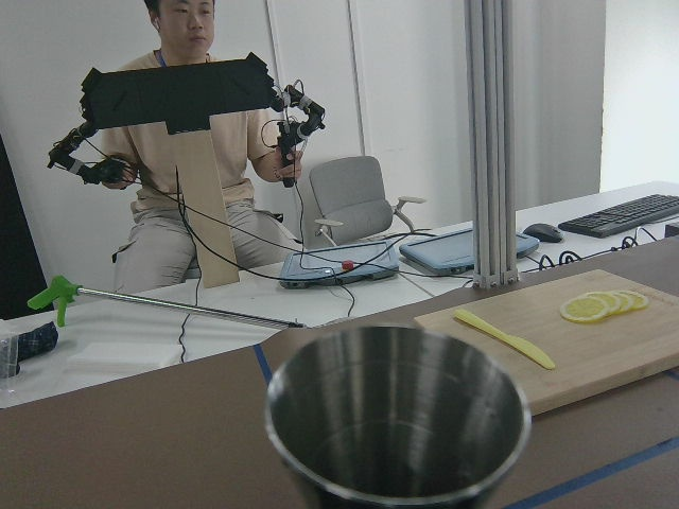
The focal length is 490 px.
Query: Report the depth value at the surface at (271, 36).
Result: Approximately 2428 millimeters.
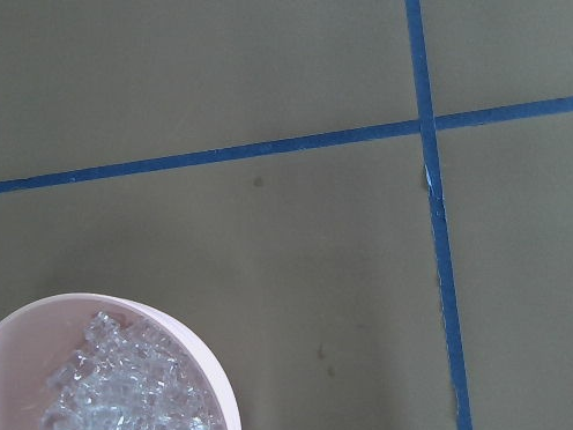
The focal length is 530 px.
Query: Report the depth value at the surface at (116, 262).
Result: Approximately 438 millimeters.
